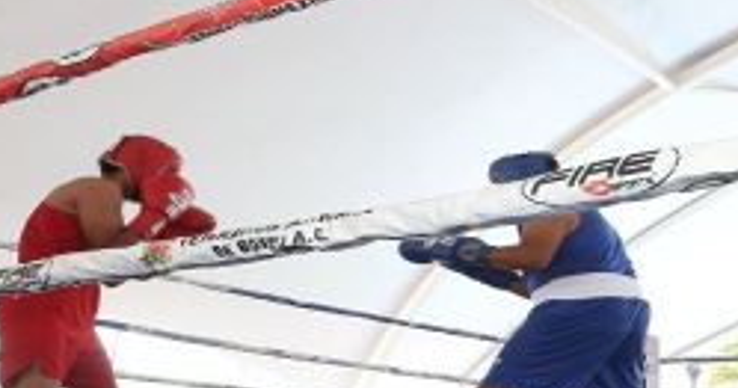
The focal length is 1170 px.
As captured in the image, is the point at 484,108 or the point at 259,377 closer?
the point at 484,108

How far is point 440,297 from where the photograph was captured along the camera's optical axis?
9709mm

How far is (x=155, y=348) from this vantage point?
14.7m

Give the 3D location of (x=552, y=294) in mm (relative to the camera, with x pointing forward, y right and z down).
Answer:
(3097, 492, 269)

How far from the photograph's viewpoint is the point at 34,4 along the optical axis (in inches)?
253

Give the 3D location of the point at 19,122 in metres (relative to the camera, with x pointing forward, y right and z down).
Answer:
(7.30, -2.13, -0.43)

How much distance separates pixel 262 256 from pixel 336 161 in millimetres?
6522

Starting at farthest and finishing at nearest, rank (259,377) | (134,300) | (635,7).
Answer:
(259,377) > (134,300) > (635,7)

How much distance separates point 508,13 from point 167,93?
2115mm

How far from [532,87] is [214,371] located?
853 centimetres

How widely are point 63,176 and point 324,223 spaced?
654 cm

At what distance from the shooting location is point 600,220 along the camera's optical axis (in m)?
3.19

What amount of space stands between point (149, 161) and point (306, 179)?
211 inches

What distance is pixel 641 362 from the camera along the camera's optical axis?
3432mm

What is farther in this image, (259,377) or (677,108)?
(259,377)

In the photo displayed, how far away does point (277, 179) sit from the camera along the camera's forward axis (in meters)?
8.18

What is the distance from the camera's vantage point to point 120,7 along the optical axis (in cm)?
654

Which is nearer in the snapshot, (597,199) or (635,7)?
(597,199)

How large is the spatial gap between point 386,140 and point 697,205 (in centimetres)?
274

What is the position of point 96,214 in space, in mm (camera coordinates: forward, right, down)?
(2803, -639, 49)

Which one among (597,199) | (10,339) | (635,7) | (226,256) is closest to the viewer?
(597,199)

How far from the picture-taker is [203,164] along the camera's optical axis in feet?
25.9

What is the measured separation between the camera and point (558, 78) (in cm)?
757
